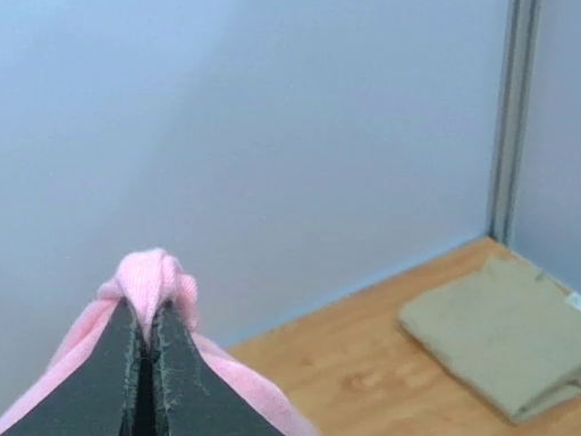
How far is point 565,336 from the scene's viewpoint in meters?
1.053

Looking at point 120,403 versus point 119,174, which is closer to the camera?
point 120,403

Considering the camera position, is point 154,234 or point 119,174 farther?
point 154,234

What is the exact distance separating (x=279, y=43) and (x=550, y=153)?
1.458ft

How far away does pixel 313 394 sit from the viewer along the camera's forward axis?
3.342ft

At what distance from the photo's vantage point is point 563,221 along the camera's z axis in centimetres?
113.6

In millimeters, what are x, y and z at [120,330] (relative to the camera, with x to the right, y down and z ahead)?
(-27, 18, 113)

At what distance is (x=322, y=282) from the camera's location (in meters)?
1.129

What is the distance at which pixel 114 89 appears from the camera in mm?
797

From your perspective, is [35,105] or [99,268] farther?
[99,268]

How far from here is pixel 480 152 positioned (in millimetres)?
1169

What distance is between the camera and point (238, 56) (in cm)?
86.5

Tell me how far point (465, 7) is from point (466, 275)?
1.334 ft

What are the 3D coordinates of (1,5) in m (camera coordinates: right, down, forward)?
(-0.285, -0.211, 0.687)

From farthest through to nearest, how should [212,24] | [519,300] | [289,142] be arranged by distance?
[519,300], [289,142], [212,24]

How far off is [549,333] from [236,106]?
52.1 centimetres

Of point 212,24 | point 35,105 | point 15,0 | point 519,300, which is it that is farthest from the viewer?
point 519,300

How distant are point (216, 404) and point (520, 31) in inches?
41.30

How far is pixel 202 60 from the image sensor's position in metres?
0.842

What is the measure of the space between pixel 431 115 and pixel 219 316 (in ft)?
1.340

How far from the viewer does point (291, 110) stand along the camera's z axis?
3.098 ft

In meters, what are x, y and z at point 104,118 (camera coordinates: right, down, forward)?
(-0.210, -0.112, 0.808)

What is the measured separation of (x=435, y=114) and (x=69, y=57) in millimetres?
540
